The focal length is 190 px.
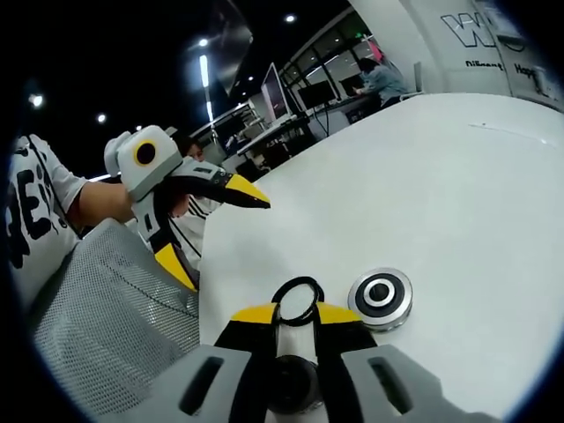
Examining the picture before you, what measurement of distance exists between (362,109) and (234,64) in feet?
5.33

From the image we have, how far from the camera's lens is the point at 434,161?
0.638ft

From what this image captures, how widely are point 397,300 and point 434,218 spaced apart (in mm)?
94

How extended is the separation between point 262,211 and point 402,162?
0.25 meters

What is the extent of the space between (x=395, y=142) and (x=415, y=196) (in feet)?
0.66

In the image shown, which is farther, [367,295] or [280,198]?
[280,198]

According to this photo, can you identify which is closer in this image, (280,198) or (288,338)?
(288,338)

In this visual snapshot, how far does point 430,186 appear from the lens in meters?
0.17

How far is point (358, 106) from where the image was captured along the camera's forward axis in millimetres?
1665

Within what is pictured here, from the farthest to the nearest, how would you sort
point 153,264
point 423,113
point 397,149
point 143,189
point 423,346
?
point 423,113 → point 397,149 → point 153,264 → point 143,189 → point 423,346

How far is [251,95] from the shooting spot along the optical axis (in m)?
3.99

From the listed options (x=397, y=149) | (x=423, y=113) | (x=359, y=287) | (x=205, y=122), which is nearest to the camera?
(x=359, y=287)

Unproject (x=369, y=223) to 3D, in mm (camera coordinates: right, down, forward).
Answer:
(79, 8, 175)

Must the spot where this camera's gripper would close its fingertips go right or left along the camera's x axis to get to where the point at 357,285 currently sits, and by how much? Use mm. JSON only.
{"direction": "right", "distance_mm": 39}

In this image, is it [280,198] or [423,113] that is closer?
[280,198]

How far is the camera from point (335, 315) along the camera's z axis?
0.09 meters

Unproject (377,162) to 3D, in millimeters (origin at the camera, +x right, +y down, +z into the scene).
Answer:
(143, -88, 274)

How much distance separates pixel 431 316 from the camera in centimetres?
7.7

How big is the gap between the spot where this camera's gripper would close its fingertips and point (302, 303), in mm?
17

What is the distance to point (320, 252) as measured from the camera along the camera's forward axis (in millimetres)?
178

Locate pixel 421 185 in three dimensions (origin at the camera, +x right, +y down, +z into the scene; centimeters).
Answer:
(15.1, -3.5, 17.5)

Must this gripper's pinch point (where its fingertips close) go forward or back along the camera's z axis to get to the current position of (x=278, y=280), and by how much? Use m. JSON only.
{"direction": "forward", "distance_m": 0.048}

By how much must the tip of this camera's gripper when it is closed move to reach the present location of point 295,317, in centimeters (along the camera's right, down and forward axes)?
(0.0, 1.8, 0.5)

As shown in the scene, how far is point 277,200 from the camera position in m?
0.34

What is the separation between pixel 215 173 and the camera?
184 millimetres

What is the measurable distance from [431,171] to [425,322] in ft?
0.62

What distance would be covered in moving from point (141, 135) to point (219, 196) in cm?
11.4
